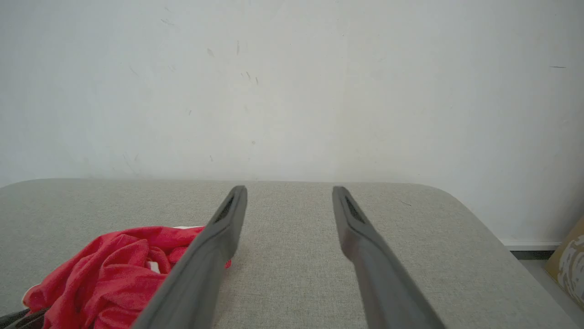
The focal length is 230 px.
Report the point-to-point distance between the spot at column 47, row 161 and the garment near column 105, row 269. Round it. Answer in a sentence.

Measured in 3D, the distance from the spot at column 47, row 161 to the garment near column 105, row 269 is 82 cm.

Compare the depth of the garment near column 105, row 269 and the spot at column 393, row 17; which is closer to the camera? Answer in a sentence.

In the comparison between the garment near column 105, row 269 and the spot at column 393, row 17, the closer to the camera is the garment near column 105, row 269.

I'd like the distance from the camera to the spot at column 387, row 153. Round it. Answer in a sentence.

The camera sees the spot at column 387, row 153 at a depth of 56 cm.

